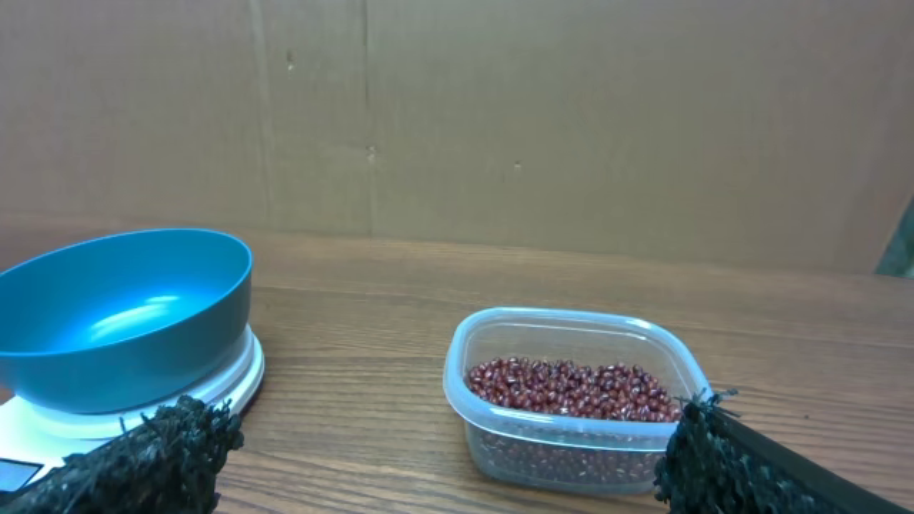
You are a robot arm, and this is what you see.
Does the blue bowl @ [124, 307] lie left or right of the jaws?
left
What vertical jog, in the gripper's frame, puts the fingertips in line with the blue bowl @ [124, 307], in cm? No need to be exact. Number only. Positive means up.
-12
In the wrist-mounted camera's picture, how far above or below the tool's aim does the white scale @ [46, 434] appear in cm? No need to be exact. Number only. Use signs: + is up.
-15
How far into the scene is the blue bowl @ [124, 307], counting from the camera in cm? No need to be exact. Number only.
38
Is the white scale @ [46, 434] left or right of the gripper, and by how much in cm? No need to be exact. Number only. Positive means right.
-25
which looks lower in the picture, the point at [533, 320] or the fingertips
the fingertips
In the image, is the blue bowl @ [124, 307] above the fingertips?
yes
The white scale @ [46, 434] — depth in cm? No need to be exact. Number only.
28
